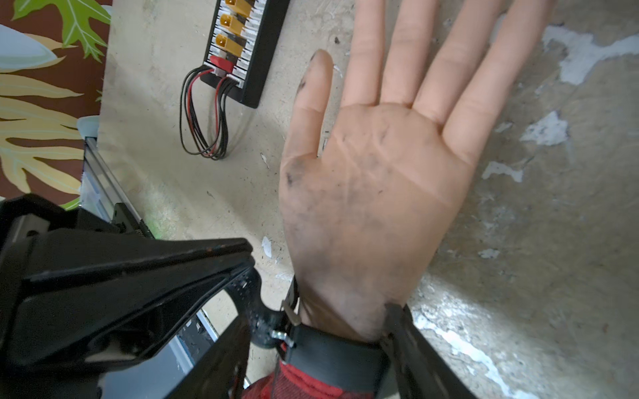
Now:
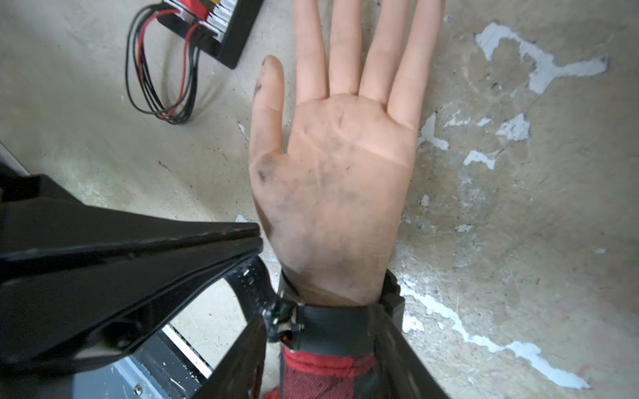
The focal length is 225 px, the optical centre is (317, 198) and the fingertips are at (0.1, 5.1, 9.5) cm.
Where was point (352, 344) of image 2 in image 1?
[344, 376]
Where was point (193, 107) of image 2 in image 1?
[227, 144]
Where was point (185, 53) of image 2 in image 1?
[216, 102]
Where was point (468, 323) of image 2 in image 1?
[506, 372]
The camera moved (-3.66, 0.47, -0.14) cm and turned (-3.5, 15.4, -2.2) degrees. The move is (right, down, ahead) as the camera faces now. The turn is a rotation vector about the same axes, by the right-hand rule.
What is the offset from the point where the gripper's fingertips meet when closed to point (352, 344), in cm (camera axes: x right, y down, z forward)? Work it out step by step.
In image 1: (344, 376)
Lens distortion: small
Without the rotation = (344, 376) rotated by (3.5, -15.4, 2.2) degrees = (277, 356)
Shift in x = 277 - 352 = -75 px
Pixels from centre = 277 - 317 = -40 px
Depth = (focal length · move right - pixels from centre · move ahead) / shift = (225 · (-3.66) - (-40) · (-0.14)) / (-75) = (-823.5 - 5.6) / (-75) = -829.1 / (-75) = 11.1 cm
Right of the camera ≈ 1.7 cm
Down from the camera ≈ 6.7 cm
From the fingertips = (right, down, depth) - fingertips = (1.7, 6.7, 11.1) - (0.1, 5.1, 9.5) = (1.6, 1.6, 1.6) cm
Between the fingers? no
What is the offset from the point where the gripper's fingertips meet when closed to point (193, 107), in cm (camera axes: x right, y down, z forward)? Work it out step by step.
In image 1: (227, 144)
Lens distortion: small
Without the rotation = (227, 144) rotated by (3.5, -15.4, 2.2) degrees = (146, 113)
Shift in x = 146 - 193 = -47 px
Pixels from centre = 146 - 317 = -171 px
Depth = (focal length · move right - pixels from centre · move ahead) / shift = (225 · (-3.66) - (-171) · (-0.14)) / (-47) = (-823.5 - 23.94) / (-47) = -847.44 / (-47) = 18.0 cm
Right of the camera ≈ -10.0 cm
Down from the camera ≈ -6.9 cm
From the fingertips = (right, down, depth) - fingertips = (-10.0, -6.9, 18.0) - (0.1, 5.1, 9.5) = (-10.1, -12.0, 8.5) cm
Between the fingers? no
